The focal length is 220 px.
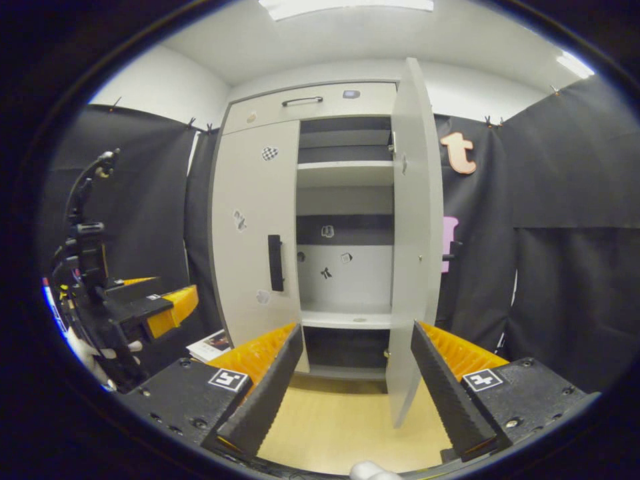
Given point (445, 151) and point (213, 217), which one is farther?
point (445, 151)

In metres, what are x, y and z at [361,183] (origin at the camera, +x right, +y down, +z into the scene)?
(0.129, -0.205, 0.651)

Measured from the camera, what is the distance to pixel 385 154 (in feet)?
2.298

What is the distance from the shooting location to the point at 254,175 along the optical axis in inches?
20.15

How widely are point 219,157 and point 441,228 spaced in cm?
60.2

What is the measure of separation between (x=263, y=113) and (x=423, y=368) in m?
0.698

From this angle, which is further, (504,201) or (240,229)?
(504,201)

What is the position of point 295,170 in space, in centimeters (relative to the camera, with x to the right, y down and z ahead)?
(-6.3, -19.0, 49.2)

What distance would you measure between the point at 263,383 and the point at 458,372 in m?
0.093

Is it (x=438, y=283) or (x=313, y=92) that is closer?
(x=438, y=283)

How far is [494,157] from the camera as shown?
812 mm

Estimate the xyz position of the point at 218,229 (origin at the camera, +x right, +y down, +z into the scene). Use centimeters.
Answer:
(-28.0, -3.3, 53.8)

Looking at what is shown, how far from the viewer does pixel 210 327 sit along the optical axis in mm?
1128

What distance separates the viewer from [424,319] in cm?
21.5

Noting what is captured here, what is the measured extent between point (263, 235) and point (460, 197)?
36.50 inches

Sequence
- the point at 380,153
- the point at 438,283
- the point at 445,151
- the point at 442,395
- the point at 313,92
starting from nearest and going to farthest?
the point at 442,395, the point at 438,283, the point at 313,92, the point at 380,153, the point at 445,151

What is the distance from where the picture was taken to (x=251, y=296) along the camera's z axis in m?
0.538

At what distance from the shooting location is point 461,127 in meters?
0.858

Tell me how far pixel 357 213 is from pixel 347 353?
580mm

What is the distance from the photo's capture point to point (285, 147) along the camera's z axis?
1.618 feet

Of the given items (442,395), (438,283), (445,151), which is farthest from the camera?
(445,151)

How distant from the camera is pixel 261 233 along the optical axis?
1.686 ft

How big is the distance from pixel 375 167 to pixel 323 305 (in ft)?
1.954
